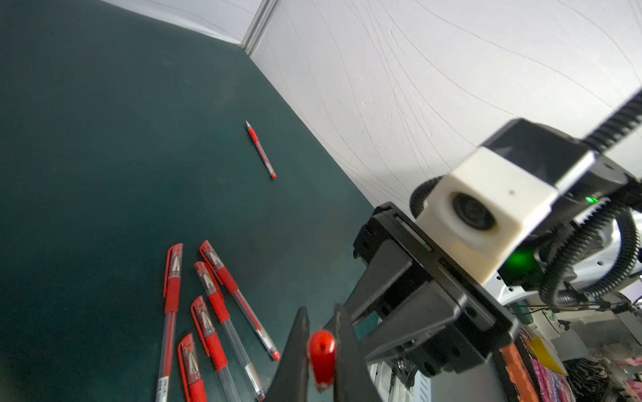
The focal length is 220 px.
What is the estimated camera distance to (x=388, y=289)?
0.154m

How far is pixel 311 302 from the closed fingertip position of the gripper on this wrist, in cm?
23.8

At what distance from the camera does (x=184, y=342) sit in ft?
0.643

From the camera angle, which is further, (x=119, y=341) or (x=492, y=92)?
(x=492, y=92)

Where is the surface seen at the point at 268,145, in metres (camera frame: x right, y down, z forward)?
(-0.102, -0.094, 0.466)

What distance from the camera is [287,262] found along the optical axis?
327 mm

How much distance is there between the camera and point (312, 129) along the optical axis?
70.8 cm

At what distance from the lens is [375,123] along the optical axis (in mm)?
620

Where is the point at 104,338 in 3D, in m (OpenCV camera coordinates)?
(-0.162, 0.102, 0.170)

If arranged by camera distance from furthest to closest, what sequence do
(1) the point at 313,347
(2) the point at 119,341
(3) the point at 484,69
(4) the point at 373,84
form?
(4) the point at 373,84
(3) the point at 484,69
(2) the point at 119,341
(1) the point at 313,347

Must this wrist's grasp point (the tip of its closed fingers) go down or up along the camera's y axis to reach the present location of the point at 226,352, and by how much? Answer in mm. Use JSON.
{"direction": "down", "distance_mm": 91}

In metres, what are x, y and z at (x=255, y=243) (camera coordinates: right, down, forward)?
(-0.085, 0.063, 0.308)

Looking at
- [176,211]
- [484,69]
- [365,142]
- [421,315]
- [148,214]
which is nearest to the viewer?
[421,315]

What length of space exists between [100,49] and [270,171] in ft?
0.950

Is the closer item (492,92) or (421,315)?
(421,315)

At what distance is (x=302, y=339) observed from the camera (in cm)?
7.5

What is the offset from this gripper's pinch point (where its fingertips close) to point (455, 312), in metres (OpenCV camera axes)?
(0.078, 0.012, 0.031)

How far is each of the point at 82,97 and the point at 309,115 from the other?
20.40 inches

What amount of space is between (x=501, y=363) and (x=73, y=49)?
969mm

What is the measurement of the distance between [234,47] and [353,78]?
1.144 ft

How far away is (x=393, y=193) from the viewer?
650 millimetres

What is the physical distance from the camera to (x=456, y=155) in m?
0.557

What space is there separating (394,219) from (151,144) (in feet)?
1.011

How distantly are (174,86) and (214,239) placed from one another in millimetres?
275

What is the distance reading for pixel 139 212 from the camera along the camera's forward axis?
235 mm

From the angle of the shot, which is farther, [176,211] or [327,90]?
[327,90]

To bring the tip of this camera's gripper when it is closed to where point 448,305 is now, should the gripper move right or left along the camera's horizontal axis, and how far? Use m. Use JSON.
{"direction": "right", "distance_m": 0.075}
